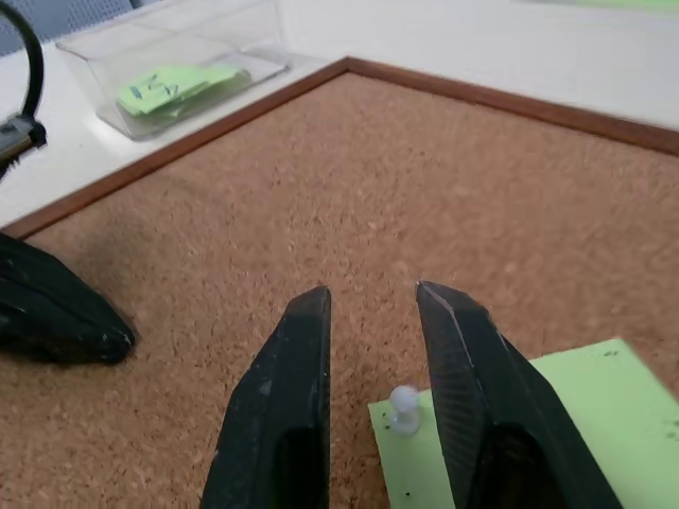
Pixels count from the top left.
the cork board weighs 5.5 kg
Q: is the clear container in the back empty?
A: no, there are some green paper pieces in it.
Q: Is the camera more than 20 centimeters away from the green note at pixel (602, 414)?
A: no
Q: How far off is the surface at (168, 260) from whoever took this picture? Reply in plain English.
A: The camera is separated from the surface at (168, 260) by 17.1 centimeters.
Q: farther from camera: the surface at (134, 182) or the pale pushpin at pixel (403, 407)? Reply in plain English.
A: Of the surface at (134, 182) and the pale pushpin at pixel (403, 407), the one sitting further away is the surface at (134, 182).
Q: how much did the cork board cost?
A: i can't tell the price of the cork board from a photo.
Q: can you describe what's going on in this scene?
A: two dark gripper fingers are reaching over a brown cork board with a wooden frame. a green paper with a whitish pin at its corner lies near the fingers, and a clear container holding more green papers sits on the white surface behind. a black object pokes in from the left side.
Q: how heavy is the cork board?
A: the cork board weighs 5.5 kg.
